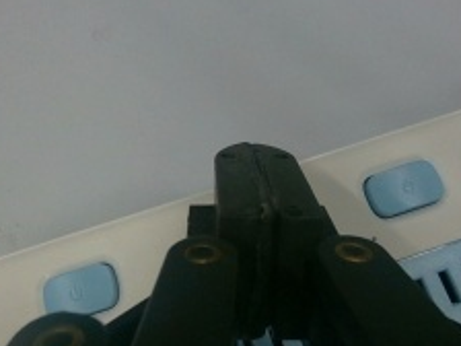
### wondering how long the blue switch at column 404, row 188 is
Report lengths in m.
Approx. 0.018 meters.

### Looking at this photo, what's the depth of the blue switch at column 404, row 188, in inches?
Approx. 4.3 inches.

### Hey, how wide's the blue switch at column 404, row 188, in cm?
Approx. 1.1 centimeters.

